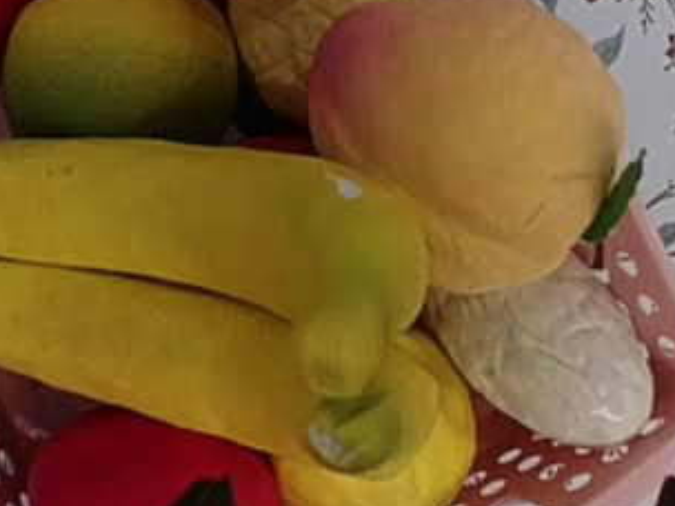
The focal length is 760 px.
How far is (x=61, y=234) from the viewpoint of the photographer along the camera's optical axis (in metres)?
0.184

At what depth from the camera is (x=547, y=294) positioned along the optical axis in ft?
0.693

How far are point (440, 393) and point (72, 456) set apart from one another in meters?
0.103

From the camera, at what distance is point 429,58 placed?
160 millimetres

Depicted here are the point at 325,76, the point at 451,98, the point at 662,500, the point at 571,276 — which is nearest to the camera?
the point at 662,500

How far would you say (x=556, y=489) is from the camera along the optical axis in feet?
0.678

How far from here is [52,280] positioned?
18.9cm

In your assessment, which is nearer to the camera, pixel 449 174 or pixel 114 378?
pixel 449 174

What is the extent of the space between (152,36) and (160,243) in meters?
0.062

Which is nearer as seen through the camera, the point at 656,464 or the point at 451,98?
the point at 451,98

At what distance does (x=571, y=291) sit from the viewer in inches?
8.37

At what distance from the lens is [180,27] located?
0.205 m

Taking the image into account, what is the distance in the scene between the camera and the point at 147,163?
176 millimetres

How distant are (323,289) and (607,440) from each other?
0.409 ft

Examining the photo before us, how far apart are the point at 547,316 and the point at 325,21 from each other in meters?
0.106

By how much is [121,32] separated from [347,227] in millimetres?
101

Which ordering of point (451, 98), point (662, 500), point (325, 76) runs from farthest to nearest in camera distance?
point (325, 76) > point (451, 98) > point (662, 500)

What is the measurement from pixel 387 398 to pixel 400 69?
0.080 meters

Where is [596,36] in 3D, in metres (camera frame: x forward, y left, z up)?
(0.308, -0.113, 0.094)

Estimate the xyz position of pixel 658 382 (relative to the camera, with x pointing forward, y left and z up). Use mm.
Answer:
(217, -97, -42)

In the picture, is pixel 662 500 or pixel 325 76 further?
pixel 325 76

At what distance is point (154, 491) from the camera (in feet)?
0.597

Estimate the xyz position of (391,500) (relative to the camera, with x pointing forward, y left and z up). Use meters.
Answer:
(0.198, -0.013, -0.067)
